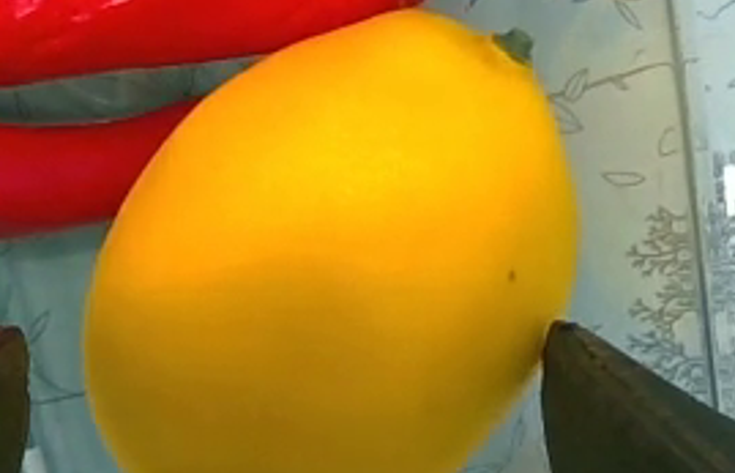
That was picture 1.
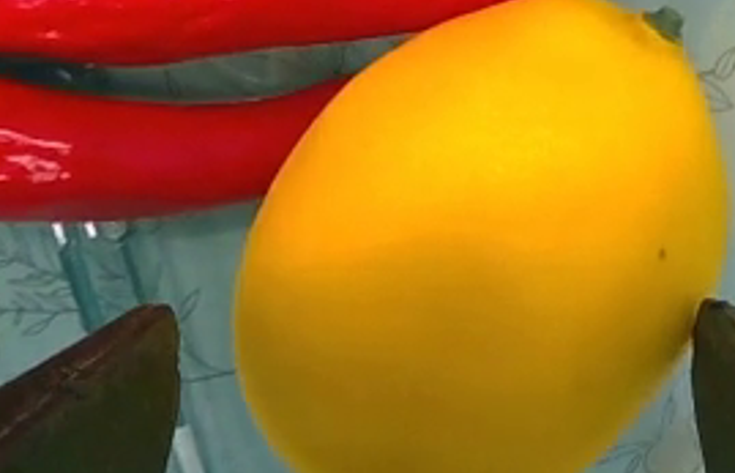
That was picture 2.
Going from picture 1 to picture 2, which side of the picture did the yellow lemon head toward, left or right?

right

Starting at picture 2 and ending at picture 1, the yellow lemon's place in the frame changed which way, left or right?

left

